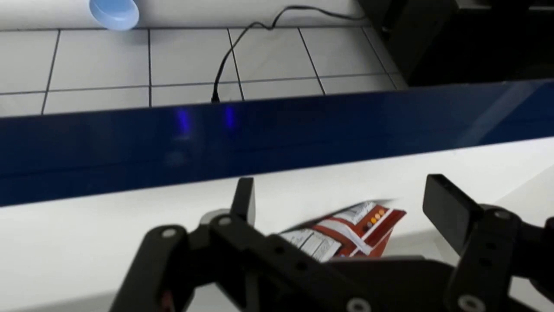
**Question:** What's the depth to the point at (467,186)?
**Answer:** ~14.5 in.

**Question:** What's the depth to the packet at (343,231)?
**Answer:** ~12.1 in.

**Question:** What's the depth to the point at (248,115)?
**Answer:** ~10.4 in.

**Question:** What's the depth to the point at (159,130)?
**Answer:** ~9.6 in.

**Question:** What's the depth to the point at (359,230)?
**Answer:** ~12.1 in.

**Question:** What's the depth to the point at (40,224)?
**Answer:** ~8.9 in.

